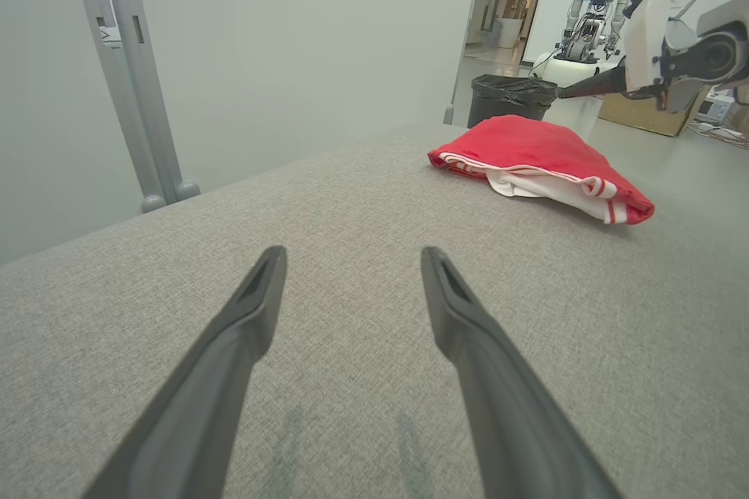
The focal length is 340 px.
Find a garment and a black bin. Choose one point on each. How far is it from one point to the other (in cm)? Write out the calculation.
Garment: at (523, 153), depth ≈ 36.3 cm
Black bin: at (505, 94), depth ≈ 102.3 cm
Offset across the image ≈ 45.7 cm
Depth offset = 102.3 - 36.3 = 66.0 cm
Distance = √(offset across the image² + depth offset²) = √(45.7² + 66.0²) = 80.3 cm
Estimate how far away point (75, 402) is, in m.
0.146
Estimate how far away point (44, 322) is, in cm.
18.5
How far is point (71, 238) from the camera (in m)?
0.512
